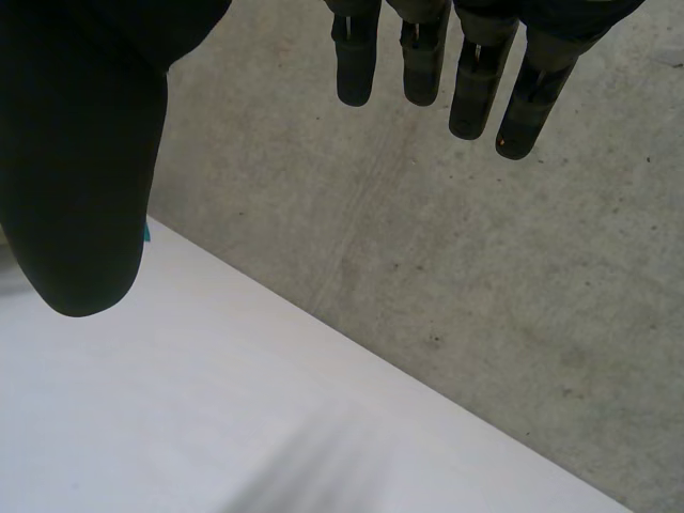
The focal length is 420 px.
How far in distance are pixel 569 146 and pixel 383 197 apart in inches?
11.04

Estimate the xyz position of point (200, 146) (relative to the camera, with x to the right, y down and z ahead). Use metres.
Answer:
(-0.269, -0.207, 0.821)

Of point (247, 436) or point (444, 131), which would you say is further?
point (444, 131)

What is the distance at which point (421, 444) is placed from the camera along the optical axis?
0.518m

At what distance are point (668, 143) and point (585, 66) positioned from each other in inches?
5.92

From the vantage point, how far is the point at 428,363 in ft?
2.265

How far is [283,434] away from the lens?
42.6cm

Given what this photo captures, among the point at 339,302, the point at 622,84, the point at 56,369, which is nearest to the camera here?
the point at 56,369

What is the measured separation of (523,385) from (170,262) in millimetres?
598

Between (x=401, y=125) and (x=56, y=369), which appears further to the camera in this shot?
(x=401, y=125)

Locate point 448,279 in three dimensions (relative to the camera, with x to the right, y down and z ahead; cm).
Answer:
(17.5, 4.2, 66.9)

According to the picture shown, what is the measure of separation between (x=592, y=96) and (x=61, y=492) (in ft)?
2.371

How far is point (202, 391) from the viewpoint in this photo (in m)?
0.434

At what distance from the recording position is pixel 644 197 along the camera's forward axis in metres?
0.566

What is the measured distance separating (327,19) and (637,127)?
1.643ft

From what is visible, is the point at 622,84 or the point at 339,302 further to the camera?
the point at 339,302

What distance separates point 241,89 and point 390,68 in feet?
0.931

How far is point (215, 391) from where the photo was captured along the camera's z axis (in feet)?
1.454

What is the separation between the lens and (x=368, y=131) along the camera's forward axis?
697mm

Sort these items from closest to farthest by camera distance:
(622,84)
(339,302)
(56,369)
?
(56,369) → (622,84) → (339,302)

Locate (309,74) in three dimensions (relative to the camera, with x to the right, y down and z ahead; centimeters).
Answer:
(-5.0, -31.0, 72.7)

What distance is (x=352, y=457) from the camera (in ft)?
1.435

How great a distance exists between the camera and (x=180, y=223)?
0.853 m
